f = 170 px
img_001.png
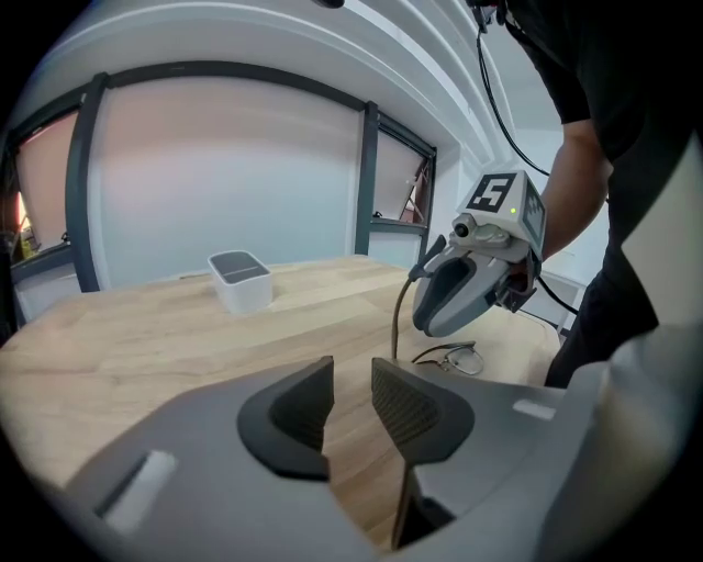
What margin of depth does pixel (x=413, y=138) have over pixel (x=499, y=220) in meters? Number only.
1.111

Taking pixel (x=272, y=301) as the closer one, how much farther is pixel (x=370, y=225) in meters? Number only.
0.888

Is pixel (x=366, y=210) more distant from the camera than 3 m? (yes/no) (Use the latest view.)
no

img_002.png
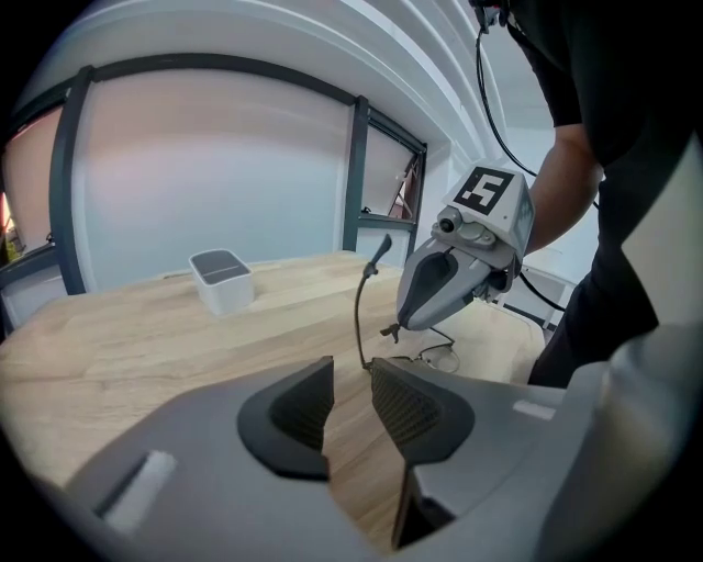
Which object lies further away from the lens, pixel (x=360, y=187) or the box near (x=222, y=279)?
pixel (x=360, y=187)

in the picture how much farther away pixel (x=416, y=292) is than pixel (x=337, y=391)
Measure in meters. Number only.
0.029

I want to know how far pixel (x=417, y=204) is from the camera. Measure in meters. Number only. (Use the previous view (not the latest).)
1.758

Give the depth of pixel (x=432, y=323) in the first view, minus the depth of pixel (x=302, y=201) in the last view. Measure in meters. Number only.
-0.818

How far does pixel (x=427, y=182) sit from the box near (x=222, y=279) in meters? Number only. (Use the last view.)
1.992

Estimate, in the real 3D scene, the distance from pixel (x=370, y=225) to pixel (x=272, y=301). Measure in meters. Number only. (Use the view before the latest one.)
1.043

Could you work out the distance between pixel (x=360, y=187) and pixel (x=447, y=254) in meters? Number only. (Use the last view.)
1.124

